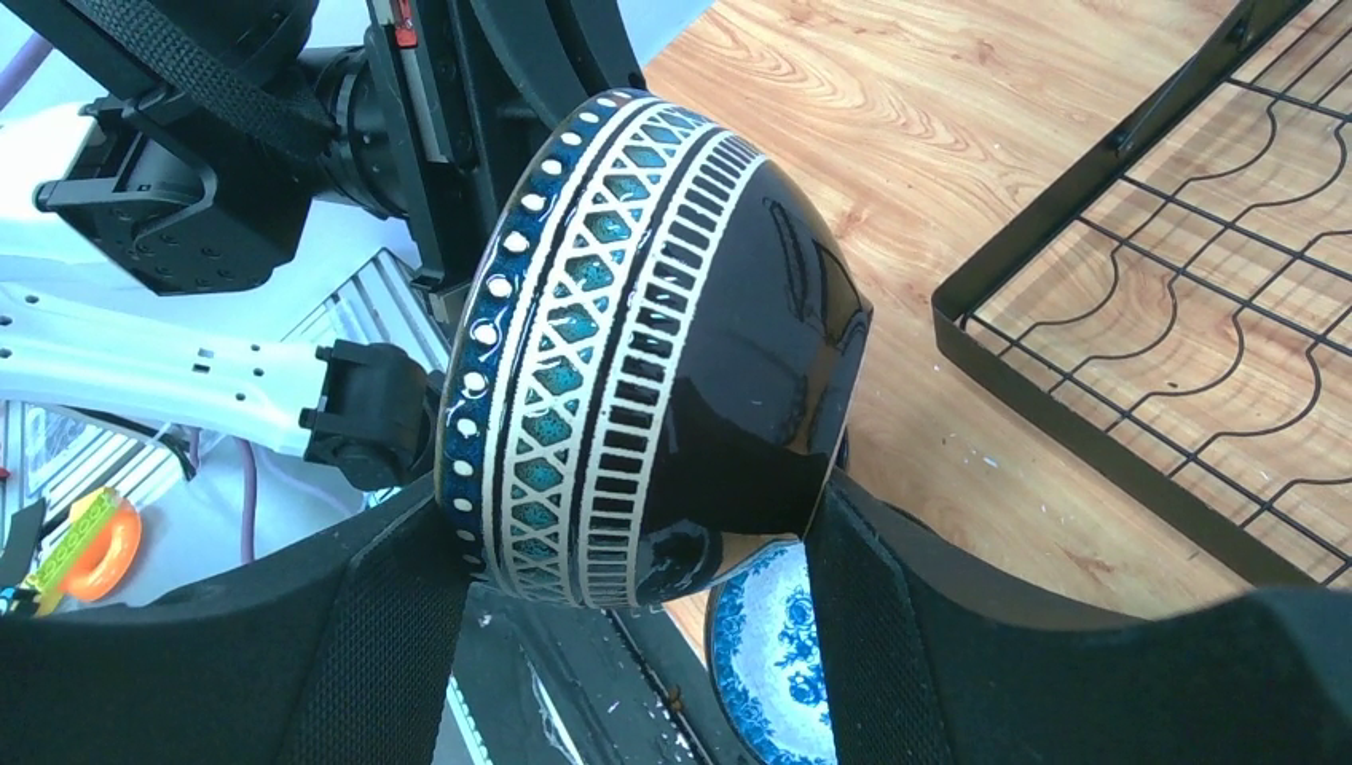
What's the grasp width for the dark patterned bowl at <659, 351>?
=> 6.9cm
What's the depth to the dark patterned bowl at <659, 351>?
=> 10.3cm
